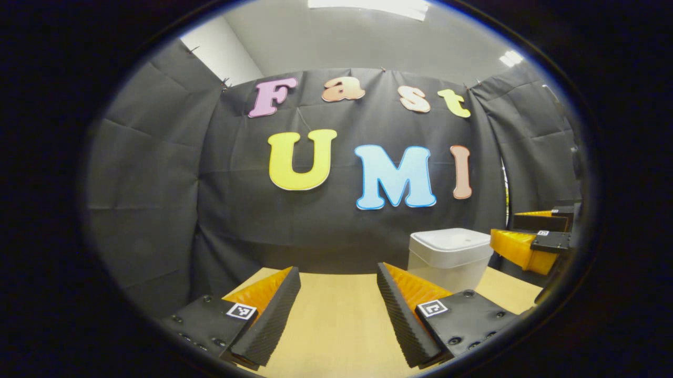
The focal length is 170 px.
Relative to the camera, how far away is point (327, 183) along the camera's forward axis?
77.8 centimetres

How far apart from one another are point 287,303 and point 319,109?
971mm

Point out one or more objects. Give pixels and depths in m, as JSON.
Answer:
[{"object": "bin", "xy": [450, 257], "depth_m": 0.292}]

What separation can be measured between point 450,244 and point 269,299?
40.7cm

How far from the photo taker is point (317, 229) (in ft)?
2.508

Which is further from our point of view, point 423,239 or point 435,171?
point 435,171

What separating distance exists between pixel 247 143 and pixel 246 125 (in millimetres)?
153

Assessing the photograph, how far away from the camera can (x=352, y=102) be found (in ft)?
2.730

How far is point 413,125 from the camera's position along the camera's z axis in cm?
80.7

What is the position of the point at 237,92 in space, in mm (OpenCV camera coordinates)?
(-723, -853, 883)

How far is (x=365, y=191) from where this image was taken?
0.758 metres

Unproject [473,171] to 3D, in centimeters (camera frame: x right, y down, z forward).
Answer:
(86.0, -15.3, 77.0)

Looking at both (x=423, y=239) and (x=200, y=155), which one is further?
(x=200, y=155)

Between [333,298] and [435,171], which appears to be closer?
[333,298]

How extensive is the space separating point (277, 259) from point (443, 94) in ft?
5.328

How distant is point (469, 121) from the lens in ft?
2.640

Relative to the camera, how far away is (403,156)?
2.526 feet

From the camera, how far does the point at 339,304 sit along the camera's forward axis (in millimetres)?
489
